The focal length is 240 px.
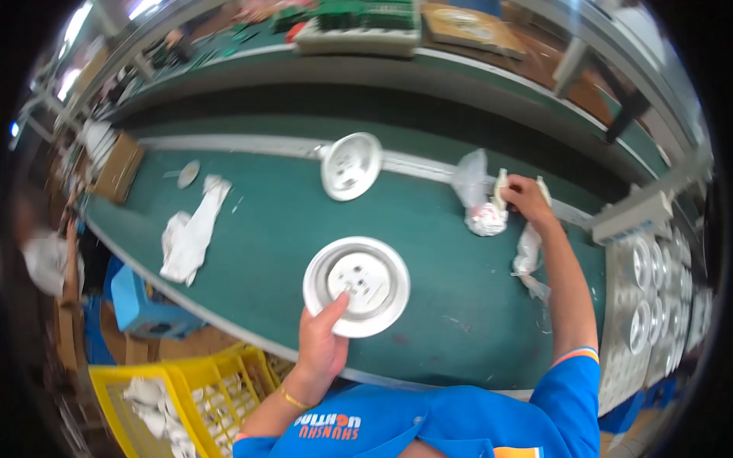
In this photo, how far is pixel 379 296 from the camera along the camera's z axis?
11.48 inches

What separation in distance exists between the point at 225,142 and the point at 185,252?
28.4 centimetres

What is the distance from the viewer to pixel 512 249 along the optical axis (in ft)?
1.271

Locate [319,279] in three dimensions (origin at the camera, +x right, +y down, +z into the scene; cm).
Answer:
(-5.8, 6.2, 28.2)

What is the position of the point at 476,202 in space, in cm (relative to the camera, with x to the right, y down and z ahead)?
(17.7, -4.3, 35.0)

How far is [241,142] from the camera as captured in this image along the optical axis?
0.482 meters

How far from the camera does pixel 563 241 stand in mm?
273

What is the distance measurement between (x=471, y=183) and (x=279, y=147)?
38.7 cm

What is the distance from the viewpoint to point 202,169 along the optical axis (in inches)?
18.66

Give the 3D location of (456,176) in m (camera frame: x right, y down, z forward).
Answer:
(0.151, -0.089, 0.371)

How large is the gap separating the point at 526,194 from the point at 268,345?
0.537 meters

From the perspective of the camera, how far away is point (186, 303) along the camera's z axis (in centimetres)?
37.8

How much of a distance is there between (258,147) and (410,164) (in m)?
0.335

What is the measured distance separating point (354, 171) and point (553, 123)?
627 millimetres

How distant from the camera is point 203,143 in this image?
1.607 feet

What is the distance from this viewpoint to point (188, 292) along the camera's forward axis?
389 mm

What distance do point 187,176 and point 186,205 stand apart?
0.079m

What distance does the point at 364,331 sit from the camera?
262 millimetres

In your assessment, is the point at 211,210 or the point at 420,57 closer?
the point at 211,210
